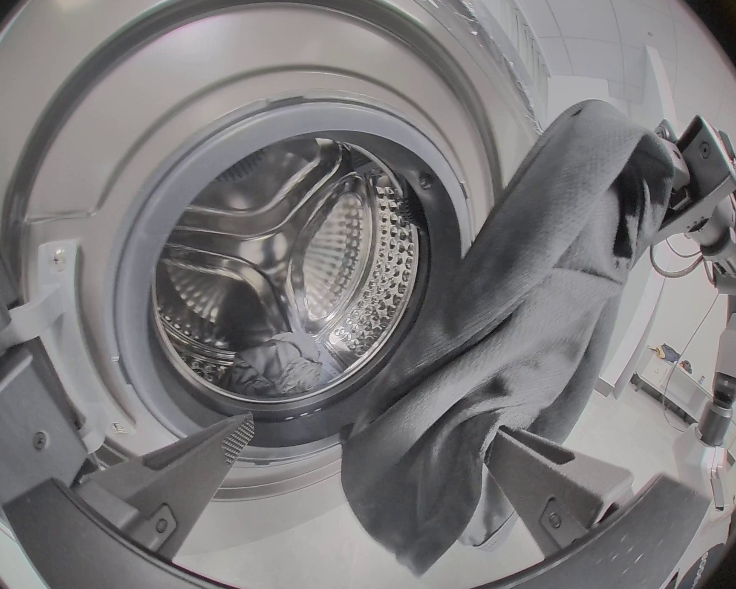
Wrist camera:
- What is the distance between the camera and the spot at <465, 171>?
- 199 mm
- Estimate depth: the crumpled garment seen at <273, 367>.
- 313 mm
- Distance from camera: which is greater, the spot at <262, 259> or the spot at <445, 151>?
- the spot at <262, 259>
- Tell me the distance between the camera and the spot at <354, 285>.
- 549 mm
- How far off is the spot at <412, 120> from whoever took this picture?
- 139 mm
